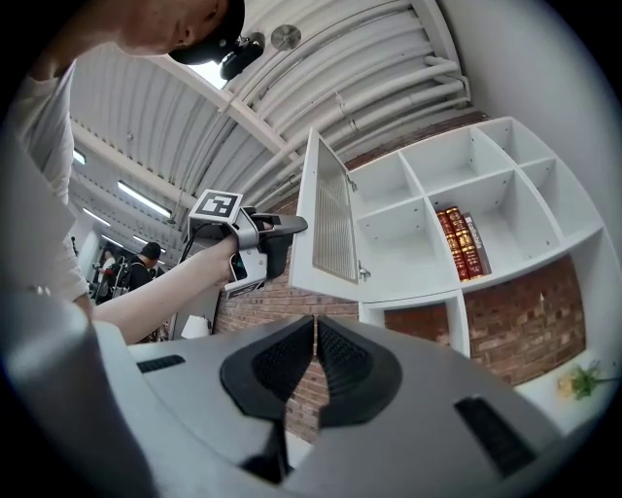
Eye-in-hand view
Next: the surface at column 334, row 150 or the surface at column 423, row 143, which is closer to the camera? the surface at column 423, row 143
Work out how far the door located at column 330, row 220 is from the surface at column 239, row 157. about 198.3 cm
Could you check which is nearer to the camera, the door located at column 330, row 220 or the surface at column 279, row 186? the door located at column 330, row 220
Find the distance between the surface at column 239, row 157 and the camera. about 166.8 cm
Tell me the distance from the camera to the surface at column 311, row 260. about 28.4 cm
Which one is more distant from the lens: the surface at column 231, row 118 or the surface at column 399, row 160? the surface at column 231, row 118
